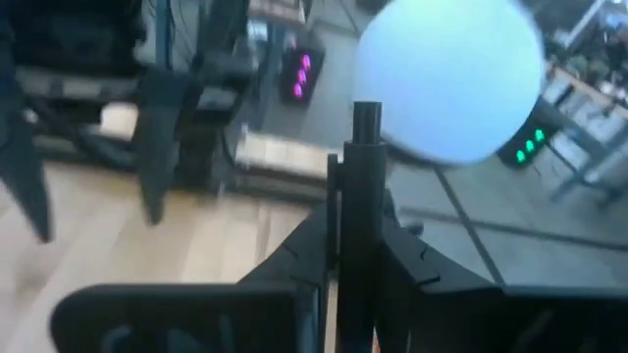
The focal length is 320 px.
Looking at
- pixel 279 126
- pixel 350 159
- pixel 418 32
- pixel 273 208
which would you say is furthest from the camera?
pixel 279 126

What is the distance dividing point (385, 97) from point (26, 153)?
274 millimetres

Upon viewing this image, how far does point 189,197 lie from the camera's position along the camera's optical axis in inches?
20.32

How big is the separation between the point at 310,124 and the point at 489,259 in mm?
1535

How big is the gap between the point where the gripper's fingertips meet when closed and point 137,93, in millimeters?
148

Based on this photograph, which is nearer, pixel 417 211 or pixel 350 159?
pixel 350 159

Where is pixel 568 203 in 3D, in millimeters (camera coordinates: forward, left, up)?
(2736, -2222, -223)

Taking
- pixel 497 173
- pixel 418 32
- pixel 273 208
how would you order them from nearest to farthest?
pixel 418 32 < pixel 273 208 < pixel 497 173

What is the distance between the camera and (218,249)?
0.461 meters

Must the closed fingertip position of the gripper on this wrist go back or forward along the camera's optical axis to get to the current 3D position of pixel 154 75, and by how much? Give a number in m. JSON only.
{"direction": "forward", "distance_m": 0.070}

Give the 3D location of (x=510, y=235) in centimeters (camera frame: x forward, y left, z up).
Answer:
(211.6, -132.4, -38.9)

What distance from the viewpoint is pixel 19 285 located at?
351mm

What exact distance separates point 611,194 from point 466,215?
5.926 feet

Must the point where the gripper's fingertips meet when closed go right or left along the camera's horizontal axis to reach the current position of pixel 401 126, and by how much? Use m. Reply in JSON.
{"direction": "right", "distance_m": 0.076}

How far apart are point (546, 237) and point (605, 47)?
1.870m

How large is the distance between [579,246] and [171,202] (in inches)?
110.48

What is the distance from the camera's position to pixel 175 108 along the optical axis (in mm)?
180

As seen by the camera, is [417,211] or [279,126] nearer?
[417,211]

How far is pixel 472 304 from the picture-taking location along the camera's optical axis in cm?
4.1

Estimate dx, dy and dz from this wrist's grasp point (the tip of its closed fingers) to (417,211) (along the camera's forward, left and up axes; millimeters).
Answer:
(1905, -648, -194)

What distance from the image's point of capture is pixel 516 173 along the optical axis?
289.8cm

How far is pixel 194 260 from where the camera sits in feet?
1.434

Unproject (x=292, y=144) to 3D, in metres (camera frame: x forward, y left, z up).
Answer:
(0.714, 0.047, 0.075)

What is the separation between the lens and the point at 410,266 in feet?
0.217

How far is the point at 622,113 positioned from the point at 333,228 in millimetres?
3381

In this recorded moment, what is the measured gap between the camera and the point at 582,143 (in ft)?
8.741

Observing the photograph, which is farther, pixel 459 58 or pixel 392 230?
pixel 459 58
